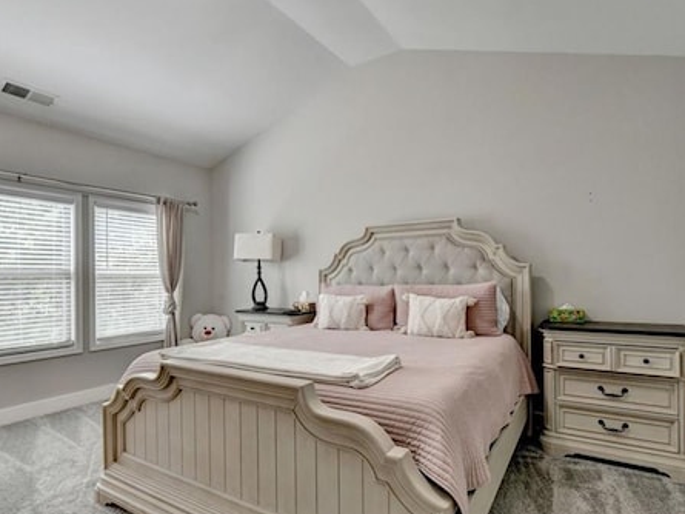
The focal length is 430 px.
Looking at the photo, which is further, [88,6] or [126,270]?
[126,270]

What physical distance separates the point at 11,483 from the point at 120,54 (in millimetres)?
2801

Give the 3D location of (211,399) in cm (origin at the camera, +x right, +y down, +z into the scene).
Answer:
(-55, 60, 176)

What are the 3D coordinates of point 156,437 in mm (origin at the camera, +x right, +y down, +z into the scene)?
(-879, 854, 1968)

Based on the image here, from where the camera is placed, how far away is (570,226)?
314 cm

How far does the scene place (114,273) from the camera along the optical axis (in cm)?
405

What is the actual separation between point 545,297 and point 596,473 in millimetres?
1198

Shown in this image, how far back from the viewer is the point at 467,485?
144 centimetres

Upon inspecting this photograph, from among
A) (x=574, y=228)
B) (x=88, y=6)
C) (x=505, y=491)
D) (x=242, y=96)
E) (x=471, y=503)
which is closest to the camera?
(x=471, y=503)

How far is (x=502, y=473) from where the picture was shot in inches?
83.2

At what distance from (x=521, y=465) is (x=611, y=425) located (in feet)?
1.96

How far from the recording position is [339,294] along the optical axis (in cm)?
356

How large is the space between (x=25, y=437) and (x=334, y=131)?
11.5 feet

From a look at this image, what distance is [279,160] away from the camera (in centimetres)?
448

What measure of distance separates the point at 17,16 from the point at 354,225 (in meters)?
2.75

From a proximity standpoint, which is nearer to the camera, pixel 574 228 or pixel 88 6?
pixel 88 6

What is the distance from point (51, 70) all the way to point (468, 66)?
3.10 metres

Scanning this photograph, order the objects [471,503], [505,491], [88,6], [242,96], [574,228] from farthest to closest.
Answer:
1. [242,96]
2. [574,228]
3. [88,6]
4. [505,491]
5. [471,503]

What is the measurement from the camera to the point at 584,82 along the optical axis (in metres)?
3.14

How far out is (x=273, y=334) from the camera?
298 centimetres

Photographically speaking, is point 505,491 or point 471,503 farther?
point 505,491

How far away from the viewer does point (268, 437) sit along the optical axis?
1603mm

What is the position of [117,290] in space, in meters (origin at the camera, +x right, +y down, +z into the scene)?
(-2.17, 0.32, 4.08)
